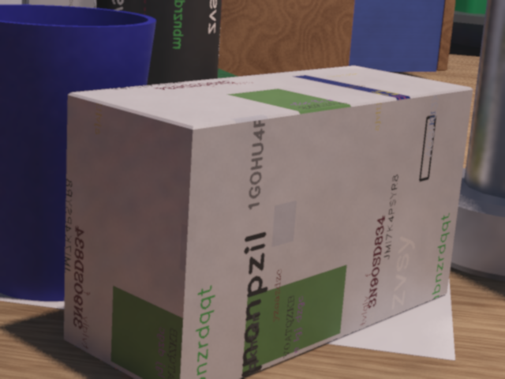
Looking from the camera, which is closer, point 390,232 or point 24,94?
point 24,94

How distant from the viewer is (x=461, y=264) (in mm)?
449

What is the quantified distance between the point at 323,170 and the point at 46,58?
107mm

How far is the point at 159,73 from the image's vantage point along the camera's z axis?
61.5 centimetres

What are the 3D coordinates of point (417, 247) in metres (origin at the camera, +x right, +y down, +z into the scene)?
(0.067, 0.024, 0.396)

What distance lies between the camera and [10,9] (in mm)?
408

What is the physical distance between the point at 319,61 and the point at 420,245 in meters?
0.55

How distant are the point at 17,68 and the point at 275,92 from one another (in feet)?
0.31

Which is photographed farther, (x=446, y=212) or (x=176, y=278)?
(x=446, y=212)

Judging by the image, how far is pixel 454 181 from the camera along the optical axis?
0.41 metres

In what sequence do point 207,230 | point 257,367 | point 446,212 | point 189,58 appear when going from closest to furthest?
point 207,230 < point 257,367 < point 446,212 < point 189,58

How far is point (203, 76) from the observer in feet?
2.08

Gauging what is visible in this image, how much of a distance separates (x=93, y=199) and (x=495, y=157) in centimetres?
20.7

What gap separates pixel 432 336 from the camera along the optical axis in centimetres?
37.8

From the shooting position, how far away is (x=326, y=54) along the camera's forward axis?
0.92 metres

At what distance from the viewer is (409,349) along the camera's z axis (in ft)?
1.20

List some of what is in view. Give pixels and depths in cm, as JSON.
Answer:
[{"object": "cup", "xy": [42, 125], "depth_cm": 35.9}]

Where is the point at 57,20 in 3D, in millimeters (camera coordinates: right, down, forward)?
(-84, -72, 417)
